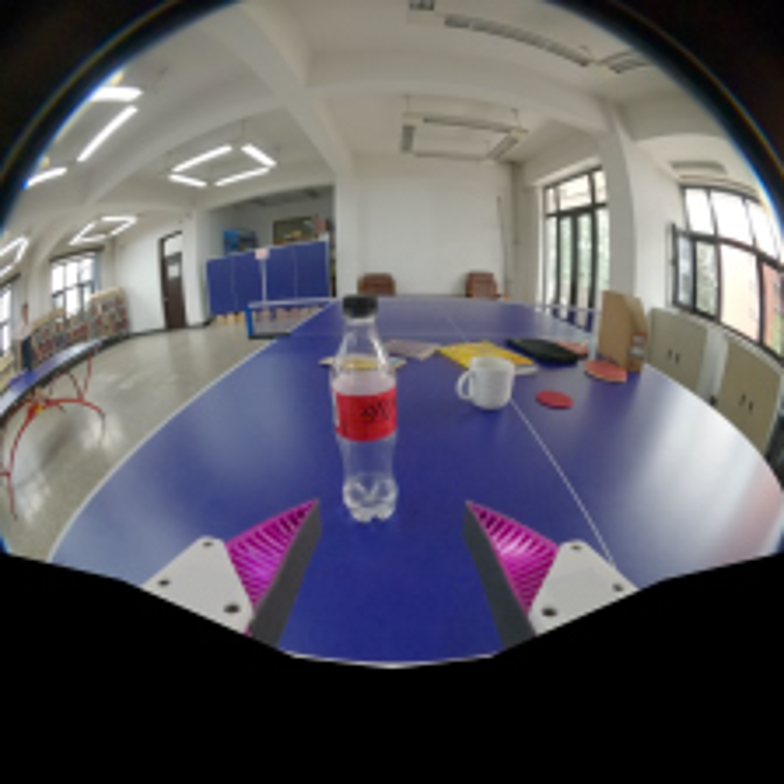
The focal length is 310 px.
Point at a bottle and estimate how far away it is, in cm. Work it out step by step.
Position in the image: (362, 379)
Endpoints: (335, 408), (394, 406)
Size in the image = sqrt((394 - 335)**2 + (408 - 406)**2) = 59 px
Physical size ~ 5.5 cm
Distance from the camera = focal length * physical size / size in the image = 310 * 5.5 / 59 = 28.9 cm
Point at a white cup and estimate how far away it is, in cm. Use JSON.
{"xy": [488, 379], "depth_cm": 55.6}
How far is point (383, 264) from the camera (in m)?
6.21
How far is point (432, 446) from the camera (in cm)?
48.0
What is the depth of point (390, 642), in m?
0.19
